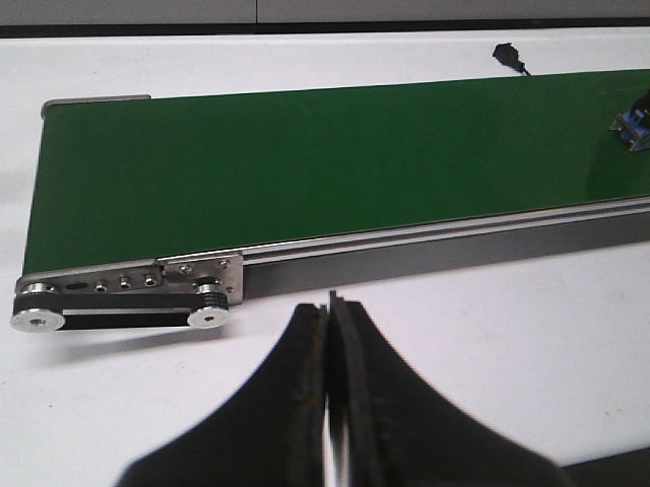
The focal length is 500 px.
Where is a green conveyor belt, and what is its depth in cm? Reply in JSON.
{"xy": [143, 178], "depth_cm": 34.8}
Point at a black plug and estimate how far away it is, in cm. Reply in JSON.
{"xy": [506, 55], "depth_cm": 58.9}
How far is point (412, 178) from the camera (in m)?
0.375
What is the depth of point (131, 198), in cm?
33.6
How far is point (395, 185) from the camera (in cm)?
36.9
